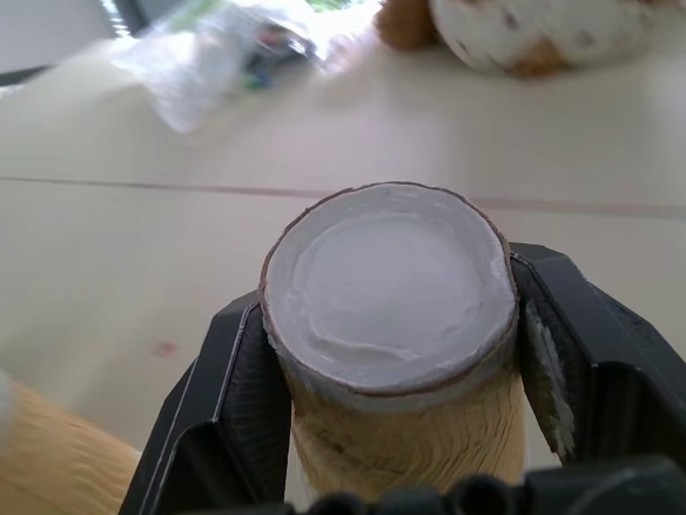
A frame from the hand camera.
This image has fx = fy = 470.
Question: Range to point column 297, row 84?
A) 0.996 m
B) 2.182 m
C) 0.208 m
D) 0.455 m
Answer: D)

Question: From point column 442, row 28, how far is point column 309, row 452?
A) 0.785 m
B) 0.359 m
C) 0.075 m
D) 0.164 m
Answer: B)

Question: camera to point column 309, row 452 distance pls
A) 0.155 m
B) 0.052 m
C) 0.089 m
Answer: C)

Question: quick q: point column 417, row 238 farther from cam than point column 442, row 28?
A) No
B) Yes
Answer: A)

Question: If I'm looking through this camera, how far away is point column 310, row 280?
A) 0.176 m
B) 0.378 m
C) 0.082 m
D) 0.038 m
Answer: C)

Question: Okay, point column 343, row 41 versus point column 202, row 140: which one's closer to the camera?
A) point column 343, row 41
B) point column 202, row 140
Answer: B)

